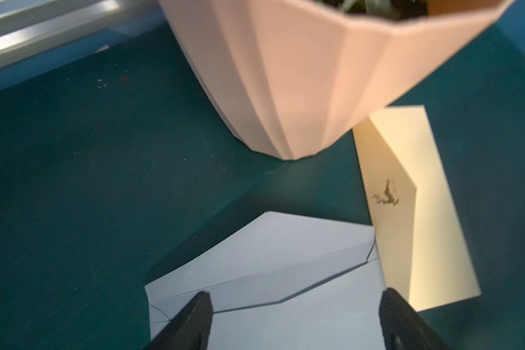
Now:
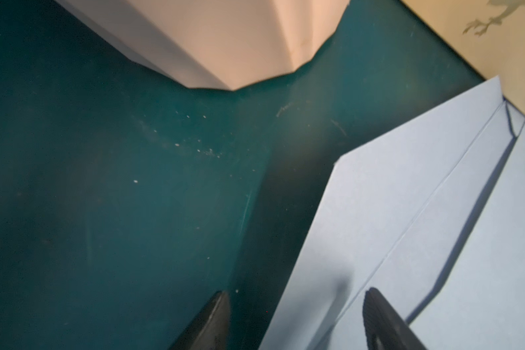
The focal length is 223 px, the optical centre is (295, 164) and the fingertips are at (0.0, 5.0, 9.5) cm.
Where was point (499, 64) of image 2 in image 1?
[378, 223]
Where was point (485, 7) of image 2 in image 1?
[382, 192]
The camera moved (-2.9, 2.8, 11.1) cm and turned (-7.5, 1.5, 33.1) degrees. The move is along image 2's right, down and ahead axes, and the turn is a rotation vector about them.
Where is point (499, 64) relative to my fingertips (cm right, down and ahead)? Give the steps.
Same point in image 1: (378, 223)
Lens distortion: small
Without the rotation = (378, 223) rotated by (7.5, -1.5, -33.1) degrees = (381, 142)
Parallax in x = 381 - 499 = -118 px
Pixels from centre = 381 - 295 = 86 px
Depth = (focal length · move right - pixels from centre · move ahead) / parallax = (223 · (-2.9) - 86 · 11.1) / (-118) = (-646.7 - 954.6) / (-118) = -1601.3 / (-118) = 13.6 cm
Right of the camera ≈ 12.5 cm
Down from the camera ≈ -5.7 cm
From the fingertips = (right, down, depth) - fingertips = (12.5, -5.7, 13.6) - (0.0, 5.0, 9.5) = (12.5, -10.7, 4.1) cm
Between the fingers? no
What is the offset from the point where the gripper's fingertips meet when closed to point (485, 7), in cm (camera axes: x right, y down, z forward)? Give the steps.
Same point in image 1: (382, 192)
Lens distortion: small
Without the rotation = (382, 192) rotated by (7.5, -1.5, -33.1) degrees = (369, 114)
Parallax in x = 369 - 485 = -116 px
Pixels from centre = 369 - 295 = 74 px
Depth = (focal length · move right - pixels from centre · move ahead) / parallax = (223 · (-2.9) - 74 · 11.1) / (-116) = (-646.7 - 821.4) / (-116) = -1468.1 / (-116) = 12.7 cm
Right of the camera ≈ 10.8 cm
Down from the camera ≈ -8.4 cm
From the fingertips = (right, down, depth) - fingertips = (10.8, -8.4, 12.7) - (0.0, 5.0, 9.5) = (10.8, -13.4, 3.2) cm
Between the fingers? no
